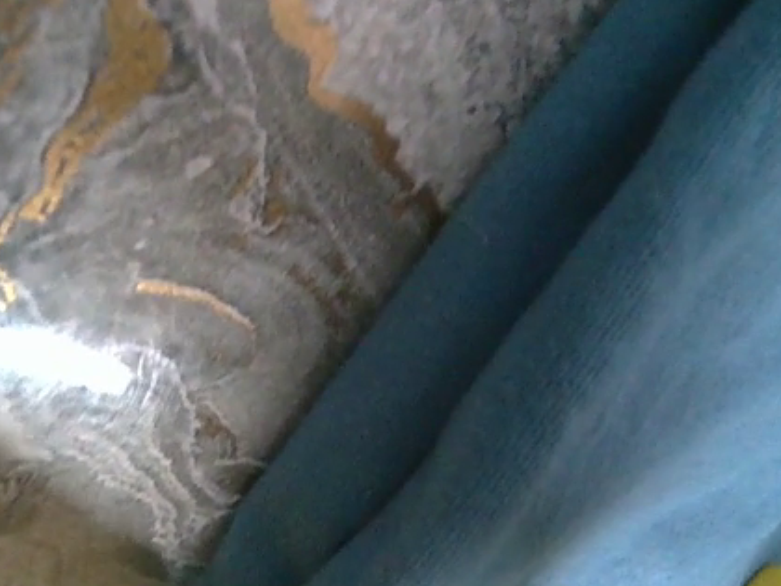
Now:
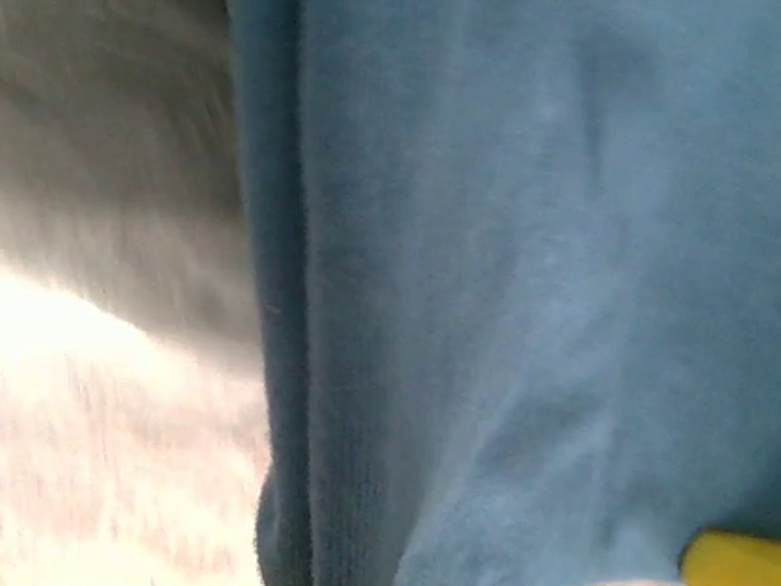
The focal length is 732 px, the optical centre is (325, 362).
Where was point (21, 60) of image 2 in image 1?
[201, 561]
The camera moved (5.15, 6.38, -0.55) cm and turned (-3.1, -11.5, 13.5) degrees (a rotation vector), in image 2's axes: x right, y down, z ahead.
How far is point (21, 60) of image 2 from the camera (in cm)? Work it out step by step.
In image 1: (201, 561)
Lens distortion: small
With the camera's turn undone = (201, 561) rotated by (3.1, 11.5, -13.5) degrees = (393, 524)
Parallax in y = 524 - 60 = 464 px
Pixels from centre = 524 - 362 = 162 px
Depth = (focal length * move down - pixels from centre * move ahead) / parallax = (732 * 6.38 - 162 * (-0.55)) / 464 = (4670.16 - (-89.1)) / 464 = 4759.26 / 464 = 10.3 cm
